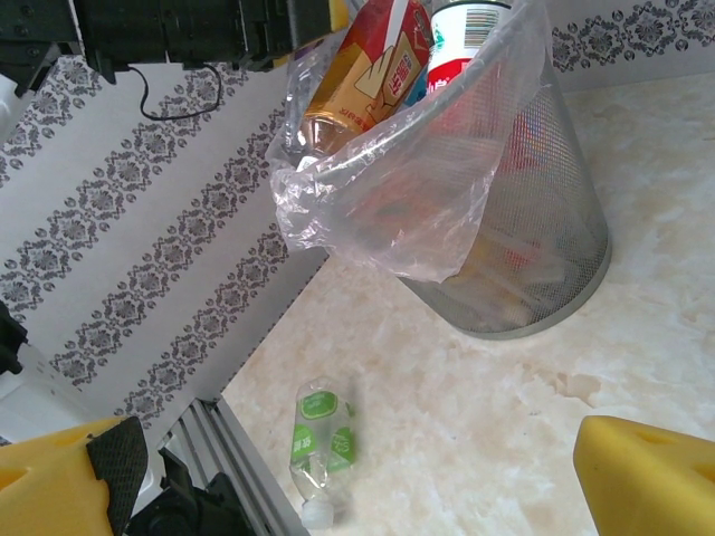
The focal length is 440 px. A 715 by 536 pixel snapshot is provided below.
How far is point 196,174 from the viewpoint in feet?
2.398

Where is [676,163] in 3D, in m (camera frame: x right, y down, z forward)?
(0.346, -0.118, 0.471)

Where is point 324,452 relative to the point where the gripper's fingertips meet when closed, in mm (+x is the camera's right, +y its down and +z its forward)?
(-36, 158, 377)

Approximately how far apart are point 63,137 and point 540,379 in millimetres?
697

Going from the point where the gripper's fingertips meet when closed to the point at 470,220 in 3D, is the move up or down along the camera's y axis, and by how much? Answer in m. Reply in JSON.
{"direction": "up", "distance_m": 0.074}

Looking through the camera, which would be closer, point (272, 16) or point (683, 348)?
point (272, 16)

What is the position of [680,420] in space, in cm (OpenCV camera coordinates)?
(24.6, 11.2, 33.0)

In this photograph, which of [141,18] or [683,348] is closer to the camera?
[141,18]

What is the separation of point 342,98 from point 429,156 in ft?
0.339

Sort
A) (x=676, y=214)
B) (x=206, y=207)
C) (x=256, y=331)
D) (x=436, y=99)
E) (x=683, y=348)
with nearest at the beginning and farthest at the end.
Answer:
(x=436, y=99), (x=683, y=348), (x=676, y=214), (x=206, y=207), (x=256, y=331)

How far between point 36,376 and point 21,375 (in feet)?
0.043

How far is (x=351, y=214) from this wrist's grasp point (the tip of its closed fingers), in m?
0.233

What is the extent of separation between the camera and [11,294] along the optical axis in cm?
62.8

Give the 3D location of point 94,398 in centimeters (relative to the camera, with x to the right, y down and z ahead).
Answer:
(-43.4, 20.7, 71.8)

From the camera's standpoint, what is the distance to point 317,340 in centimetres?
68.3

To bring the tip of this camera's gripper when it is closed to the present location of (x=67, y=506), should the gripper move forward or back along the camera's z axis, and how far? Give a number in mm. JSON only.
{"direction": "back", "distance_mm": 23}

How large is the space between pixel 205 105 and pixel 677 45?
0.661m

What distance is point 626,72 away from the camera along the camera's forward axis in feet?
1.915

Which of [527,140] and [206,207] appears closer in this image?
[527,140]

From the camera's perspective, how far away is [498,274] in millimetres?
386

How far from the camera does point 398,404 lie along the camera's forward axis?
508mm

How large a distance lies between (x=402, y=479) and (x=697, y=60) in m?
0.591

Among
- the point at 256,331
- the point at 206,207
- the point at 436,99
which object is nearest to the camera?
the point at 436,99

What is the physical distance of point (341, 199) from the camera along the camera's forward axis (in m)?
0.303

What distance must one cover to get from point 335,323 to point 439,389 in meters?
0.238

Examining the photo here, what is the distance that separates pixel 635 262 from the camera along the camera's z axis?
0.432 meters

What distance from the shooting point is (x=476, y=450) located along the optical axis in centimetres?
41.6
